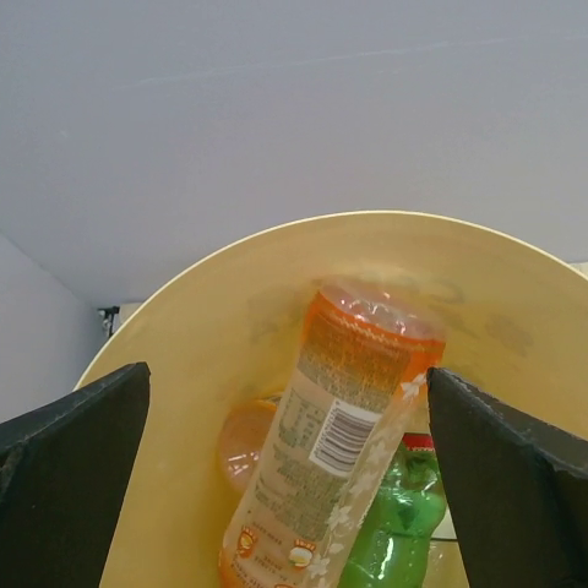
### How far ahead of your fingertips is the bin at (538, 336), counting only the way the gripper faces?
about 4.7 cm

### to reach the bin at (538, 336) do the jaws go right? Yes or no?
yes

